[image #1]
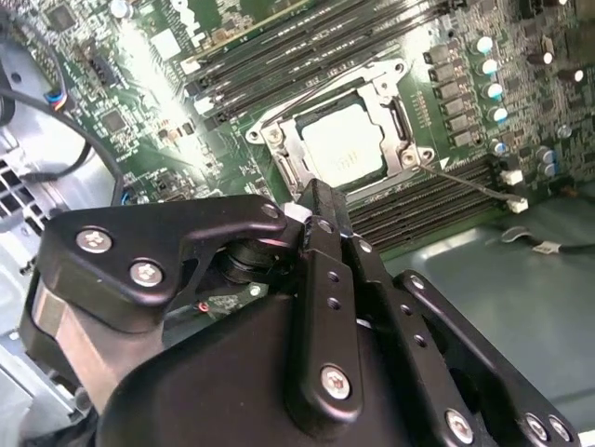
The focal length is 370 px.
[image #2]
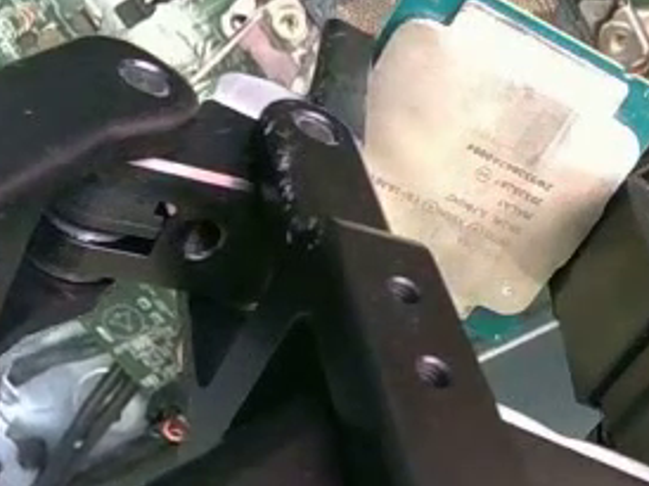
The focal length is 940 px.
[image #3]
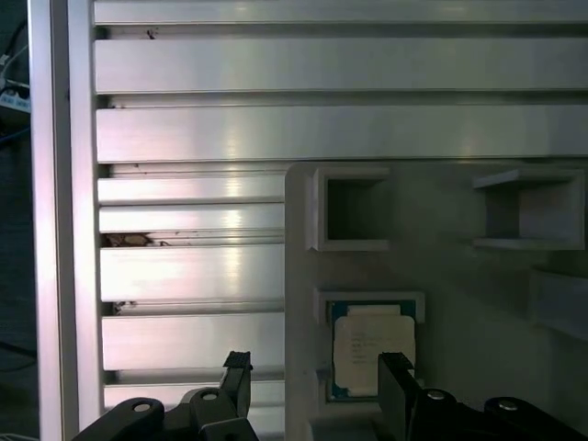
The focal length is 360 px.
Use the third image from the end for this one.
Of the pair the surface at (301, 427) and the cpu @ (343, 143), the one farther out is the cpu @ (343, 143).
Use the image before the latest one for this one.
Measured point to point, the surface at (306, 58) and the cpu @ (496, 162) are 109 millimeters apart.
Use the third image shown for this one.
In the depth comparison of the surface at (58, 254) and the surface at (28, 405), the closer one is the surface at (58, 254).
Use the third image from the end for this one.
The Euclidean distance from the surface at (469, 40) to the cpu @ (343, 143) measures 91 millimeters.
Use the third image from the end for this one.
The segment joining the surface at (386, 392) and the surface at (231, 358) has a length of 33 millimeters.
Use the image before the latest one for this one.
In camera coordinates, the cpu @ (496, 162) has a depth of 139 millimeters.
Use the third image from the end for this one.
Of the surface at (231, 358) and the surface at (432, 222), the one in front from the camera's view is the surface at (231, 358).
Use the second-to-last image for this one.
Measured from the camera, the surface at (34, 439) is 343 millimeters away.
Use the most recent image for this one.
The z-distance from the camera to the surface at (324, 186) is 167 millimeters.
